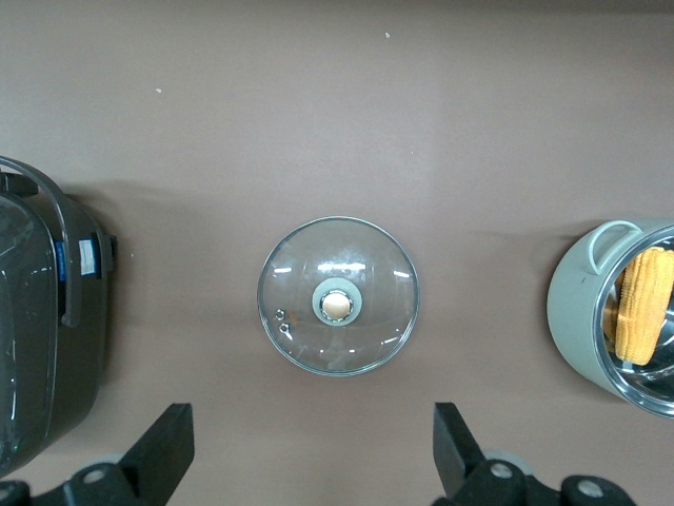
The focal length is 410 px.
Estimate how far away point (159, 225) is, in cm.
61.0
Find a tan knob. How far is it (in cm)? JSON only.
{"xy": [335, 305], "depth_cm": 55.7}
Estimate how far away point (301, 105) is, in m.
0.592
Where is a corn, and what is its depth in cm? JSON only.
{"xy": [649, 273], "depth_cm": 48.4}
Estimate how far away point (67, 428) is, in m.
0.534
